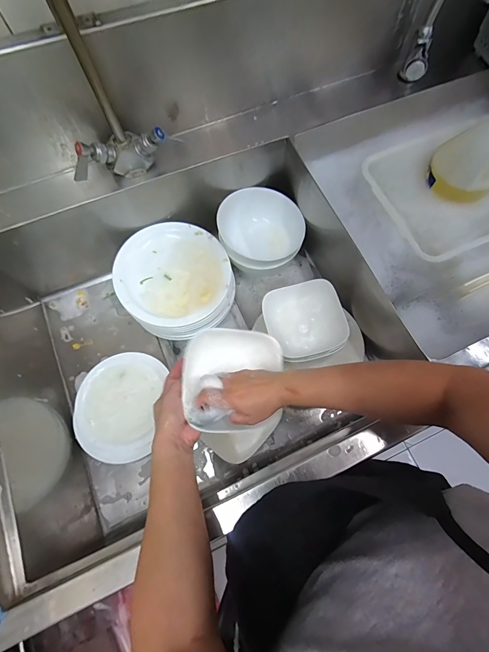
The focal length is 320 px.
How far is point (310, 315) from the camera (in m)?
0.610
